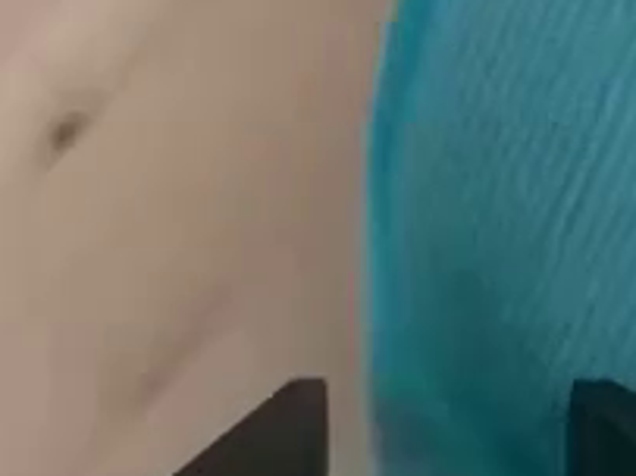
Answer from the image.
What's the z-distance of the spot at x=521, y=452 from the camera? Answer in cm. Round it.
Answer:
12 cm, roughly.
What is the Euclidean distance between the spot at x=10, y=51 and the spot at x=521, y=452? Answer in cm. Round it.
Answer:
About 8 cm apart.
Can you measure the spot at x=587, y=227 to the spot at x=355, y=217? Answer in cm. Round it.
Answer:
roughly 3 cm
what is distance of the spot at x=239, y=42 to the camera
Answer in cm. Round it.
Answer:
About 13 cm.
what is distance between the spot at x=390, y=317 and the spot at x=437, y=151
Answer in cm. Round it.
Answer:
Roughly 2 cm.
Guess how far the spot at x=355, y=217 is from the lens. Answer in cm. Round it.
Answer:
Its depth is about 12 cm.
